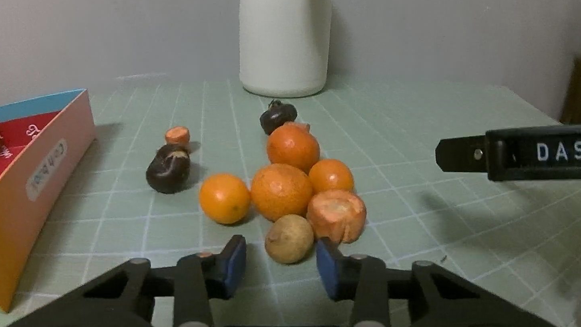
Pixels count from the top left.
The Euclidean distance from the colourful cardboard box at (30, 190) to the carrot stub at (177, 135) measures 13.5 centimeters.
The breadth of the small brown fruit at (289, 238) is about 2.8 centimeters.
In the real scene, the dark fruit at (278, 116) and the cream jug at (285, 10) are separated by 15.0 centimeters, point to point.
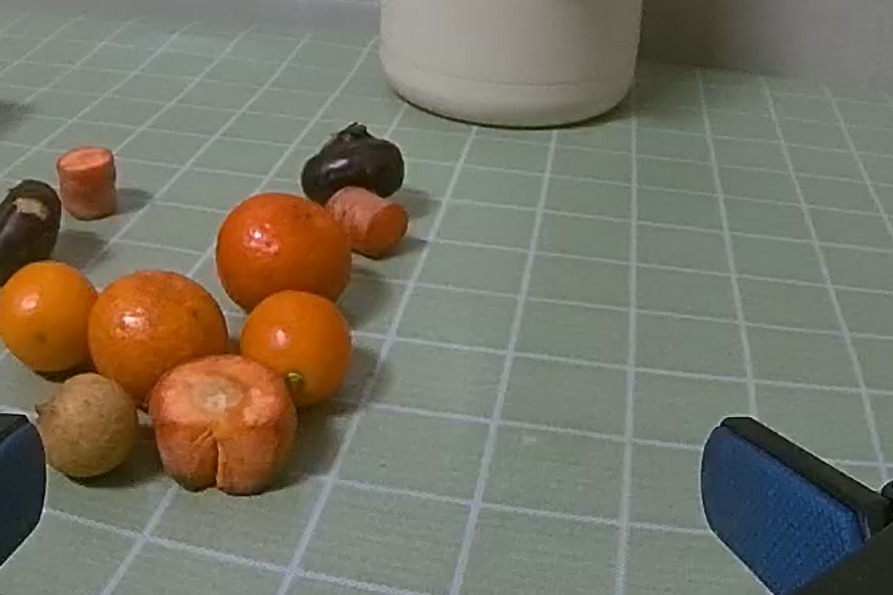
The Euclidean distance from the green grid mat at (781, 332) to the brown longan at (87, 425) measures 21.8 centimeters.
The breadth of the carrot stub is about 3.5 centimeters.
